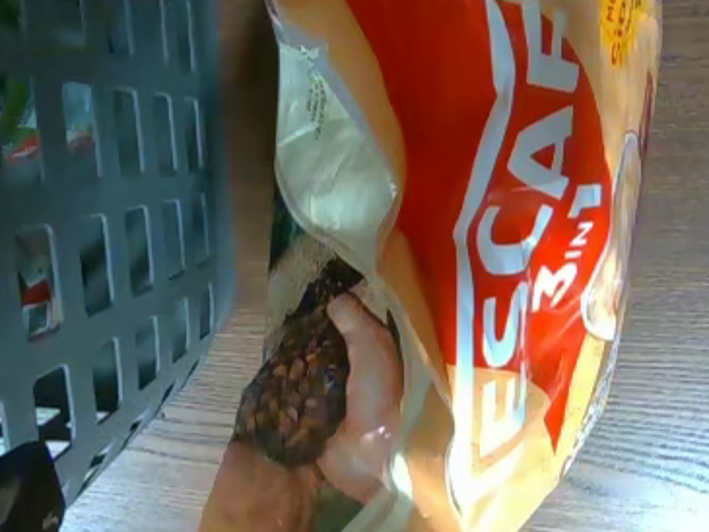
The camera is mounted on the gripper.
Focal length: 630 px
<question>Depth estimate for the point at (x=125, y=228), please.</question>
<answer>19.0 centimeters.</answer>
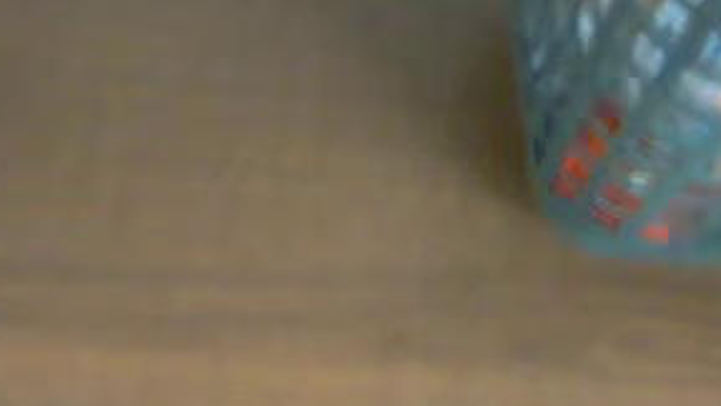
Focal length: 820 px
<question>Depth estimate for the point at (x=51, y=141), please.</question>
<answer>44.4 centimeters.</answer>
